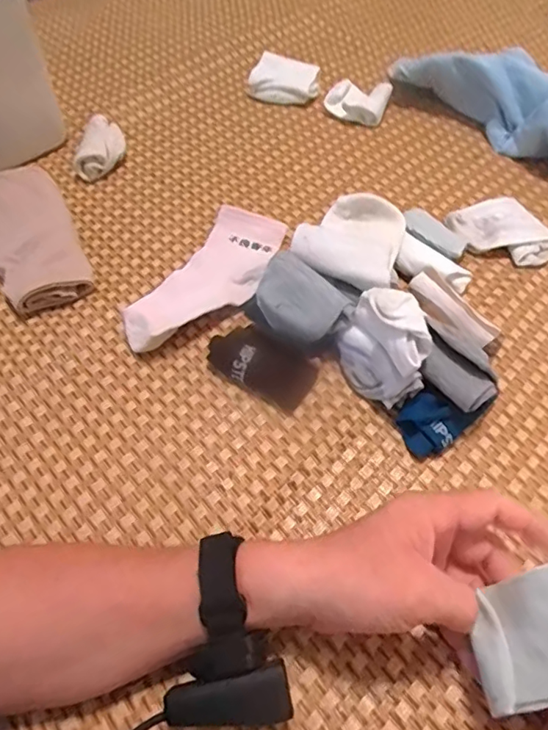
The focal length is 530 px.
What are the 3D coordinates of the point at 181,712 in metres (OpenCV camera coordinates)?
(-0.051, 0.193, 0.293)

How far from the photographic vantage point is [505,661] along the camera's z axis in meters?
0.30

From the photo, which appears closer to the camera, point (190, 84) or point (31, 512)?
point (31, 512)

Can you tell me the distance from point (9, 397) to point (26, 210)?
0.676ft

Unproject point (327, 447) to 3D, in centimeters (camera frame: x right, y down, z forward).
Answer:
(4.3, 6.6, 42.6)

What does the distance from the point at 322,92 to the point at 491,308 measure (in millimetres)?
419

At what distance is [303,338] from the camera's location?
0.45m

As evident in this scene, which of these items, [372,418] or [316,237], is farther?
[316,237]

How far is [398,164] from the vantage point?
25.84 inches

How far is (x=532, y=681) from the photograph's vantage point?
29.5 centimetres

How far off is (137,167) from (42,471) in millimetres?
396

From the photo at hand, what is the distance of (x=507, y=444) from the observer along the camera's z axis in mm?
430

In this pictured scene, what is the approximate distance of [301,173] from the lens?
0.65m

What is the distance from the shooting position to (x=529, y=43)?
835 mm

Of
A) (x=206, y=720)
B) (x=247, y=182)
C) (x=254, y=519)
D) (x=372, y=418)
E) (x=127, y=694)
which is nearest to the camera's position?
(x=206, y=720)

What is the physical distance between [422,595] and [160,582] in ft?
0.49

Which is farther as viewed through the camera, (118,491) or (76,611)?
(118,491)

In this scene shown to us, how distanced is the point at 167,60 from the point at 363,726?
86.7 cm

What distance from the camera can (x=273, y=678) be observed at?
0.30m

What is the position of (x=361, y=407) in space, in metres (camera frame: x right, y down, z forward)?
(0.073, 0.036, 0.446)

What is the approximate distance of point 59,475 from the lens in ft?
1.40

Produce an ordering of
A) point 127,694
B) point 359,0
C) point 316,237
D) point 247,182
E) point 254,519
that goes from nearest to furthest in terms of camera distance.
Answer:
point 127,694 → point 254,519 → point 316,237 → point 247,182 → point 359,0

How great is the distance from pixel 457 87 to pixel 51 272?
1.766 feet
